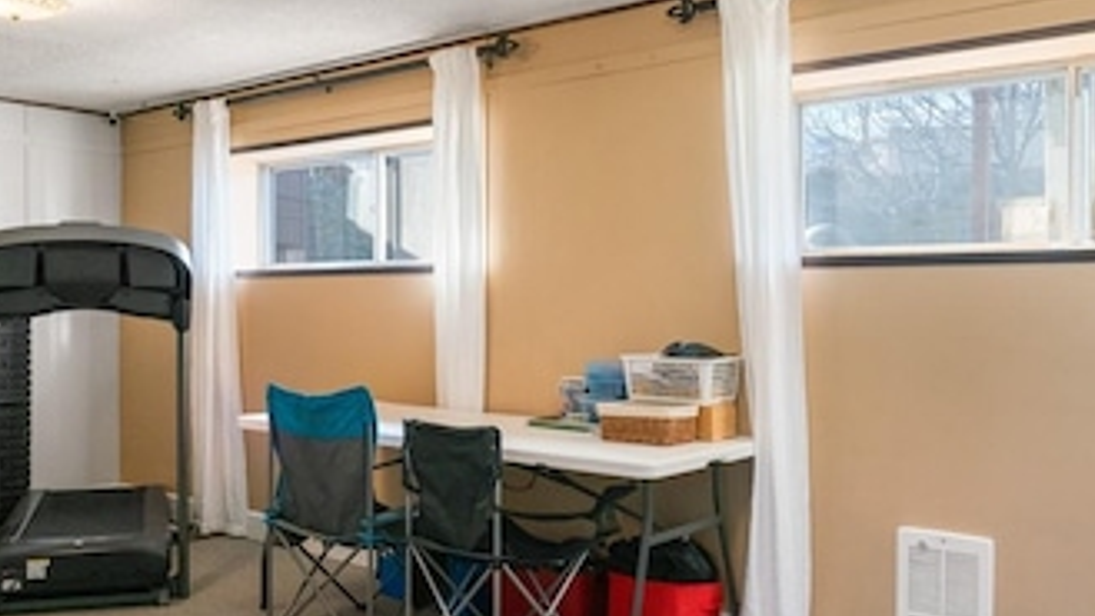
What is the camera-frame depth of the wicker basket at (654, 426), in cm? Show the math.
Opposite edges: (597, 420), (698, 426)
True size across the line of sight: about 33.8 cm
Size in the image = sqrt((698 - 597)^2 + (426 - 420)^2) = 101 px
Focal length: about 1090 px
Depth = focal length * true size / size in the image = 1090 * 33.8 / 101 = 364.8 cm
